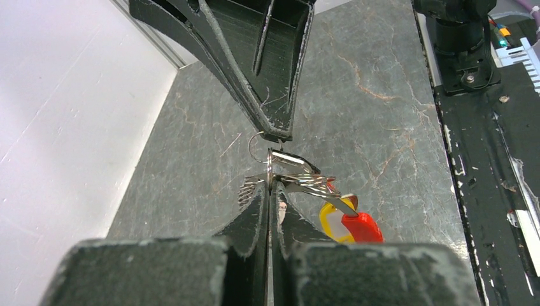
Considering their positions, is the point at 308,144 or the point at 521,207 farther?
the point at 308,144

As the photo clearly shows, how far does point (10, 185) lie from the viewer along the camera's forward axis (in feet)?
1.733

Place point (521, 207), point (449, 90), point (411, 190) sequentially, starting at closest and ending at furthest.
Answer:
point (521, 207)
point (411, 190)
point (449, 90)

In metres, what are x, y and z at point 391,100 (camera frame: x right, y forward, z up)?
(0.199, 0.463, 0.090)

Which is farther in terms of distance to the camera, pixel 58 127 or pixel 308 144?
pixel 58 127

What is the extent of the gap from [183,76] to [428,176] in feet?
2.517

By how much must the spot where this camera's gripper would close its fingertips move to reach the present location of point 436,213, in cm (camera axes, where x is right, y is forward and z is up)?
(20.6, 19.5, -5.7)

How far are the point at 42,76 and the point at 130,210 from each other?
354 mm

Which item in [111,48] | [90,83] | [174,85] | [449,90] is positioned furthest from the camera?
[174,85]

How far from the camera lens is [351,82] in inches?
20.76

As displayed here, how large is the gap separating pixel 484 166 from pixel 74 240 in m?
0.777

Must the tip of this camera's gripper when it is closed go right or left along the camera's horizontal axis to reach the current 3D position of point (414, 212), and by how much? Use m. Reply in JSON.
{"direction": "right", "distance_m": 0.185}

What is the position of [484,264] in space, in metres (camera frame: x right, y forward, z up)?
(0.229, 0.297, -0.121)

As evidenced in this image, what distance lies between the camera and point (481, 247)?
1.001 ft

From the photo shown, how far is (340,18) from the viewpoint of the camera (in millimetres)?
651

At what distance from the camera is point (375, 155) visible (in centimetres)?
42.4

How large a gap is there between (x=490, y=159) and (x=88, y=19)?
36.00 inches

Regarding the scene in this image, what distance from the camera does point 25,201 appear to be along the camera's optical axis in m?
0.544

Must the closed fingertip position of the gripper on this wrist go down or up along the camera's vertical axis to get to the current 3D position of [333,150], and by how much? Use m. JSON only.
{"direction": "up", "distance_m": 0.025}

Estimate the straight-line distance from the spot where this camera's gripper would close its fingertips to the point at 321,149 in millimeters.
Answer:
340

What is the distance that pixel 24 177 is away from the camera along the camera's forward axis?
548 mm

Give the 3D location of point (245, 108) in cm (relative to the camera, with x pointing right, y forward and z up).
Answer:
(-1.5, 14.6, 2.4)

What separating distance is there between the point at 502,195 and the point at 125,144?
0.801m

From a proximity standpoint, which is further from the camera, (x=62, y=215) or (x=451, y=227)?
(x=62, y=215)

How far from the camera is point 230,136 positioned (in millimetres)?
611

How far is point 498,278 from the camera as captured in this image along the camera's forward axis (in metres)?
0.286

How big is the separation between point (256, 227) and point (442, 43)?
18.91 inches
